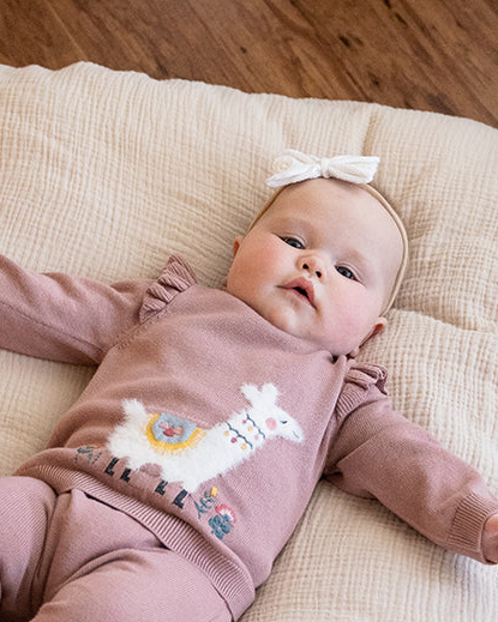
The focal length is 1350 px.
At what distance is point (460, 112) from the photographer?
182 centimetres

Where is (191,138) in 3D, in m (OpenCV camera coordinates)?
(-0.07, -0.19, 1.53)

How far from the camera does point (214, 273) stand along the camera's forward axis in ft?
4.81

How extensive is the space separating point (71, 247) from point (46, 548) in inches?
15.7

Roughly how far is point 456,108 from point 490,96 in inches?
2.0

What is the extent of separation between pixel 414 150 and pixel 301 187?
193mm

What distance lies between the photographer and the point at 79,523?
1.14 m

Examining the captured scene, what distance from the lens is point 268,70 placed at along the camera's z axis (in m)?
1.86

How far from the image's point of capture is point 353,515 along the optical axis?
125 cm

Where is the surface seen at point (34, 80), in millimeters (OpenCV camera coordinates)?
(-244, -261, 1549)

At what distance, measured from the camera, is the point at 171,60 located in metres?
1.86

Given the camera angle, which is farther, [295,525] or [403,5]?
[403,5]

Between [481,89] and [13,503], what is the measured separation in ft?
3.22

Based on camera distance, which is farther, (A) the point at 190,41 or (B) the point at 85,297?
(A) the point at 190,41

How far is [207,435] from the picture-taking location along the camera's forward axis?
1211mm

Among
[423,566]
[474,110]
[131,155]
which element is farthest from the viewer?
[474,110]

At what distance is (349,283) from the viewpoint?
132 centimetres

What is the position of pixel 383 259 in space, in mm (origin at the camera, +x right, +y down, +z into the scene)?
(135, -51, 1375)

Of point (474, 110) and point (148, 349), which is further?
point (474, 110)

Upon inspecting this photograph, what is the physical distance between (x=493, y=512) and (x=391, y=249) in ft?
1.08

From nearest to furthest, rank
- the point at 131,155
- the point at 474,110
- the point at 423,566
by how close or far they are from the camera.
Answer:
the point at 423,566 < the point at 131,155 < the point at 474,110

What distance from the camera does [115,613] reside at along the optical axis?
107 centimetres

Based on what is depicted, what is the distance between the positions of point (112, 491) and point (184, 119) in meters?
0.52
